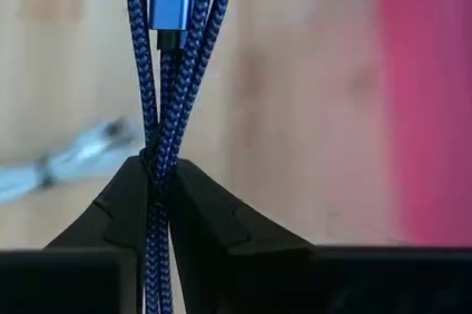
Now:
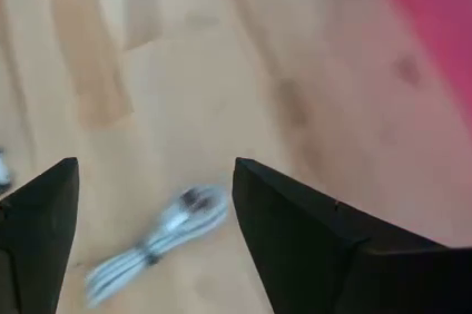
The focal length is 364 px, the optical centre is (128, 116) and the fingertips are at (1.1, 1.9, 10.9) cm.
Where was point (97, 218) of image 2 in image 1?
[0, 119]
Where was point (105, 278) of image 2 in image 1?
out of view
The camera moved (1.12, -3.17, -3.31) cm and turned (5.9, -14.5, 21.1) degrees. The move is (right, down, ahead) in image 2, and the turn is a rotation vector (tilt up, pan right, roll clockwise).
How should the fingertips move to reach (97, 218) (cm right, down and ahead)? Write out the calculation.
In image 1: (0, 119)
Lens distortion: small
Without the rotation = (0, 119) rotated by (-5.9, 14.5, -21.1) degrees = (110, 183)
Shift in y = 183 - 218 = -35 px
Pixels from centre = 183 - 116 = 67 px
Depth = (focal length * move down - pixels from centre * move ahead) / shift = (364 * (-3.17) - 67 * (-3.31)) / (-35) = (-1153.88 - (-221.77)) / (-35) = -932.11 / (-35) = 26.6 cm
Right of the camera = (x - centre x) * depth / focal length = (97 - 128) * 26.6 / 364 = -2.3 cm
Down from the camera = (y - centre y) * depth / focal length = (218 - 116) * 26.6 / 364 = 7.5 cm
Offset = (right, down, depth) - fingertips = (-2.3, 7.5, 26.6) - (1.1, 1.9, 10.9) = (-3.4, 5.6, 15.7) cm
If I closed now, would that point be between the fingertips? no
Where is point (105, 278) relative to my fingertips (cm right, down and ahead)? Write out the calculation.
In image 1: out of view, so can't triangulate
Depth by eye: about 23.8 cm
Right of the camera = (x - centre x) * depth / focal length = (105 - 128) * 23.8 / 364 = -1.5 cm
Down from the camera = (y - centre y) * depth / focal length = (278 - 116) * 23.8 / 364 = 10.6 cm
Offset = (right, down, depth) - fingertips = (-1.5, 10.6, 23.8) - (1.1, 1.9, 10.9) = (-2.6, 8.7, 12.9) cm
If I closed now, would that point be between the fingertips? no
